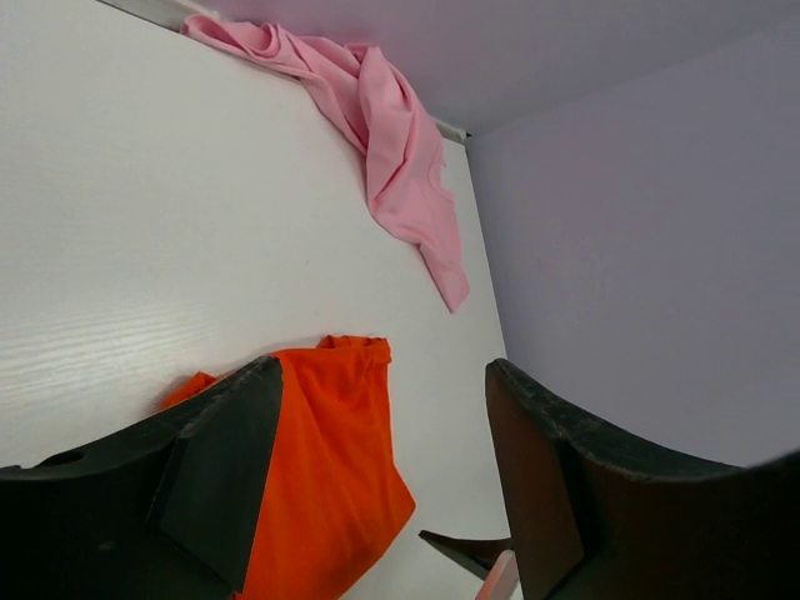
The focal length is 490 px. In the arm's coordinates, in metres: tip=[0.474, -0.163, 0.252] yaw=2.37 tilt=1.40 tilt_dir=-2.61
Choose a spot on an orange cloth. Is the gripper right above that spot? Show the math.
Orange cloth: at (338, 503)
Where the gripper would land: (51, 422)
Offset right in the picture ~ 0.216 m
Offset up in the picture ~ -0.047 m
Picture right, in the arm's axes = (cos(yaw), sin(yaw)) = (cos(2.37), sin(2.37)) = (-0.717, 0.697)
Picture up, in the arm's axes = (-sin(yaw), cos(yaw)) = (-0.697, -0.717)
Move = offset right * picture right + offset up * picture up = 0.216 * (-0.717, 0.697) + (-0.047) * (-0.697, -0.717) = (-0.122, 0.184) m
New position = tip + move = (0.474, -0.163) + (-0.122, 0.184) = (0.352, 0.021) m
Distance to move = sqrt((-0.122)**2 + 0.184**2) = 0.221 m
Lined up (within 0.02 m)? 0.221 >= 0.02, so no
